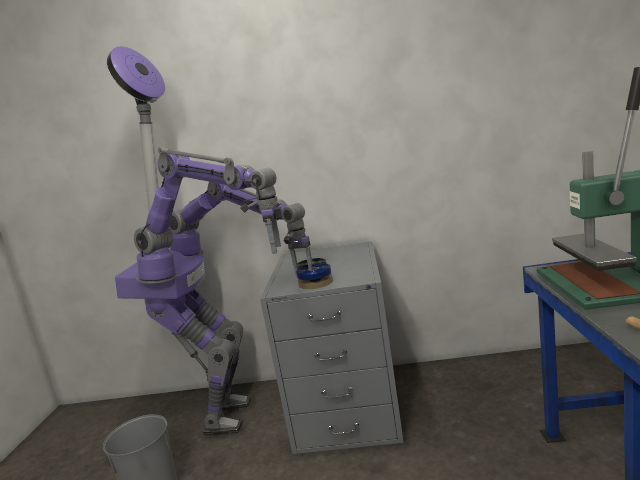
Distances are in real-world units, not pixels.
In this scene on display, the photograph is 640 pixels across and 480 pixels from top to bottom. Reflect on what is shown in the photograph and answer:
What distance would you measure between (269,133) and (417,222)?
0.854m

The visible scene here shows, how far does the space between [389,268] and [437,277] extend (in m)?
0.251

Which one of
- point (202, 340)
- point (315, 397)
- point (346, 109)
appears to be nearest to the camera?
point (315, 397)

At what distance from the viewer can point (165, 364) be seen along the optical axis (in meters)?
2.552

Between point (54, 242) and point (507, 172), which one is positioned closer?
point (507, 172)

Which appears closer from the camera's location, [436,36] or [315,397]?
[315,397]

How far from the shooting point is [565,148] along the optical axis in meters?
2.150

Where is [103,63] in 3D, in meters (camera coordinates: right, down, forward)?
(-1.036, -0.844, 2.172)

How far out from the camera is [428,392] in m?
2.185

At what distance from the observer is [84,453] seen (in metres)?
2.164

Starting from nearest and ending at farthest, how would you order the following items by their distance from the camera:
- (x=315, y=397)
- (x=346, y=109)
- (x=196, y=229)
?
(x=315, y=397) < (x=346, y=109) < (x=196, y=229)

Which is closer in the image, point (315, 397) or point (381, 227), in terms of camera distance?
point (315, 397)

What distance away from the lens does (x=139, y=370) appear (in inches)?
101.22

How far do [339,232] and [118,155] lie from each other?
46.26 inches

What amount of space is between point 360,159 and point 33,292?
75.34 inches

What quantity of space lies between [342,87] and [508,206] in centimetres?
99.4

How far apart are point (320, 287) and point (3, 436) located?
1819 mm

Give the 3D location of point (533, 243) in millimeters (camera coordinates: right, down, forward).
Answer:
(1067, 17, 2270)

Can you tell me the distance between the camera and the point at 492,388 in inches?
83.96

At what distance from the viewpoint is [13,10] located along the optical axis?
213.5cm

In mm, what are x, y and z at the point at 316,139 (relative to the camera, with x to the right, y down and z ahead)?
(-17, -488, 2204)

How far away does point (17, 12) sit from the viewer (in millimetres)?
2137

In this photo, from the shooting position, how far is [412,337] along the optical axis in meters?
2.430
